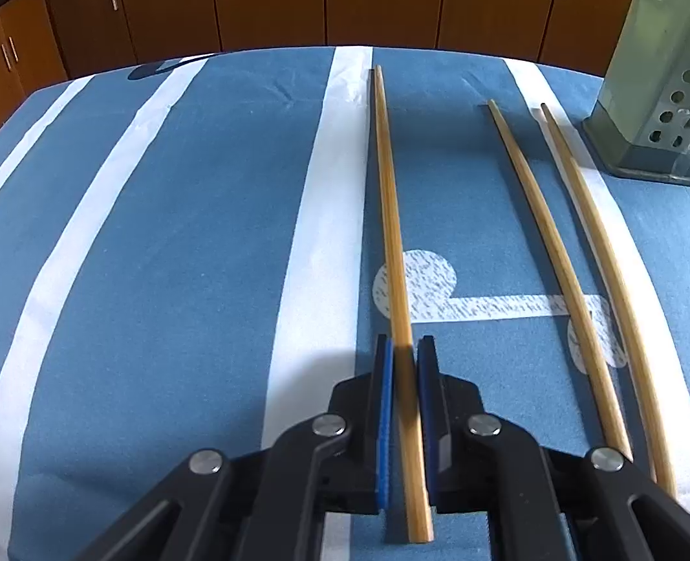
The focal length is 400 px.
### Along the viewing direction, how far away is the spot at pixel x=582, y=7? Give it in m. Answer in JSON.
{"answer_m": 0.937}

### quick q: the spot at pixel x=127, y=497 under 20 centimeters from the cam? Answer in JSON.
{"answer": true}

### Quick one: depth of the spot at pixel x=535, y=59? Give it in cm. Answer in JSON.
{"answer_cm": 115.1}

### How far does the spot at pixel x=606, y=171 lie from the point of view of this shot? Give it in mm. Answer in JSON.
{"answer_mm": 189}

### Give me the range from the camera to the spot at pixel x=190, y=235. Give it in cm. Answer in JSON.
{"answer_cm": 16.9}

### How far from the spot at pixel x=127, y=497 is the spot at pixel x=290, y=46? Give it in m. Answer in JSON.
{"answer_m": 1.417}

